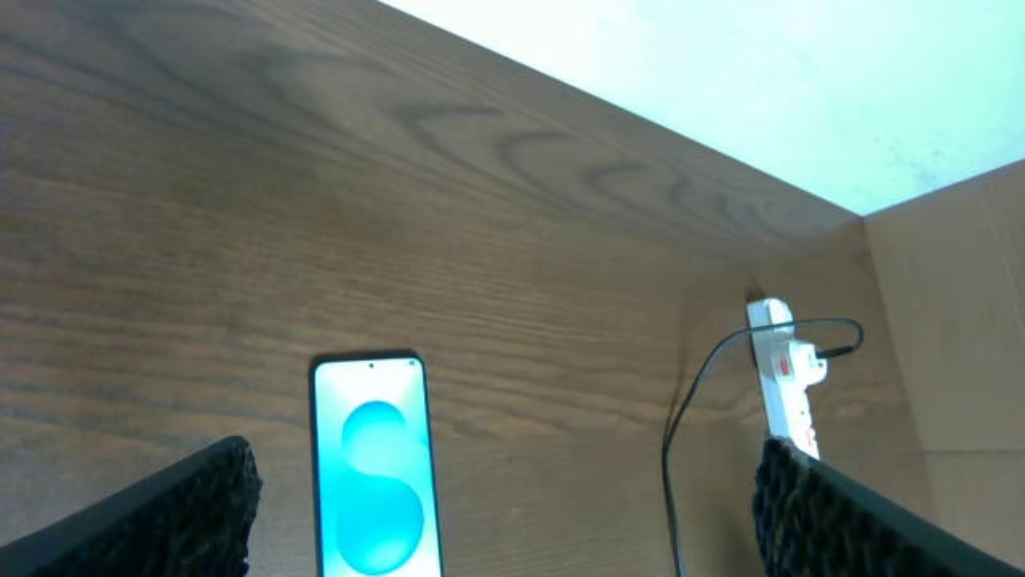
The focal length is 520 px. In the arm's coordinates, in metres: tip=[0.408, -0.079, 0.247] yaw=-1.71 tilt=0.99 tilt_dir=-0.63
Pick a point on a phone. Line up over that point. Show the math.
Phone: at (375, 497)
Where the gripper would land: (249, 483)
Offset right in the picture ≈ 0.071 m
Offset up in the picture ≈ -0.006 m
Picture right, in the arm's axes = (cos(yaw), sin(yaw)) = (cos(-1.71), sin(-1.71)) = (-0.139, -0.990)
Picture up, in the arm's axes = (-sin(yaw), cos(yaw)) = (0.990, -0.139)
Move = offset right × picture right + offset up × picture up = 0.071 × (-0.139, -0.990) + (-0.006) × (0.990, -0.139) = (-0.016, -0.069) m
New position = tip + move = (0.408, -0.079) + (-0.016, -0.069) = (0.392, -0.148) m
Length of the move = √((-0.016)² + (-0.069)²) = 0.071 m
Lined up before moving (within 0.02 m)? 0.071 ≥ 0.02, so no
